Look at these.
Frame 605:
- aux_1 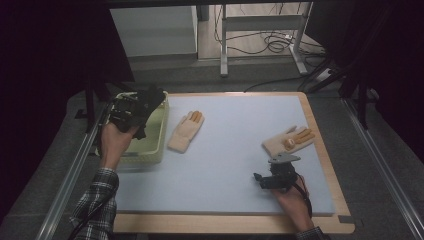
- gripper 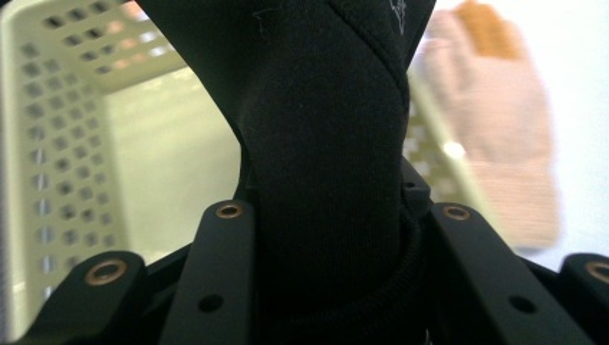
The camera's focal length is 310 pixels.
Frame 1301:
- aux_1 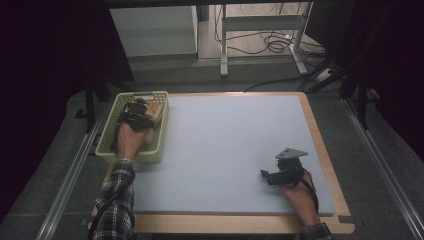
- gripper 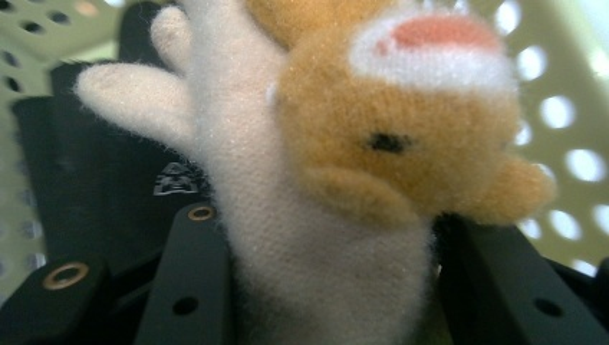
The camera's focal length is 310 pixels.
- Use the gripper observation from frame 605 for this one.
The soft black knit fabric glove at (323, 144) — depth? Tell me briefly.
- 71 mm.
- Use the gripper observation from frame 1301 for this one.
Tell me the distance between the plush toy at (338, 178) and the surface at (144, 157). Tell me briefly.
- 100 mm or so.
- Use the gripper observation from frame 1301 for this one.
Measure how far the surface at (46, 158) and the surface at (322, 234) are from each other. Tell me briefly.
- ~136 mm
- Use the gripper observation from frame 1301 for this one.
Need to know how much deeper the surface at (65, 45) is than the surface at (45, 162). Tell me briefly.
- By about 46 mm.
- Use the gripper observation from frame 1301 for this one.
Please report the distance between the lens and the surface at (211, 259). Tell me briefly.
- Approximately 64 mm.
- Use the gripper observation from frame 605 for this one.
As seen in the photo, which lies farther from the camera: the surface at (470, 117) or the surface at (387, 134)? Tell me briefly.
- The surface at (470, 117) is more distant.
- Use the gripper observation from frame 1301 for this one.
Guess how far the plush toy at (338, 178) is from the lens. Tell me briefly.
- About 61 mm from the camera.
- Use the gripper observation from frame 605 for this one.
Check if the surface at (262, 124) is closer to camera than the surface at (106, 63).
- yes
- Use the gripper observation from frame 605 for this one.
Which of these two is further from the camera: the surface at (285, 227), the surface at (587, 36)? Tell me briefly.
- The farther one is the surface at (587, 36).
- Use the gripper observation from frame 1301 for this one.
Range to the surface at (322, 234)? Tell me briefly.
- It's roughly 65 mm from the lens.
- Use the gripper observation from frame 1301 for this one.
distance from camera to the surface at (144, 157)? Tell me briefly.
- Estimated at 129 mm.
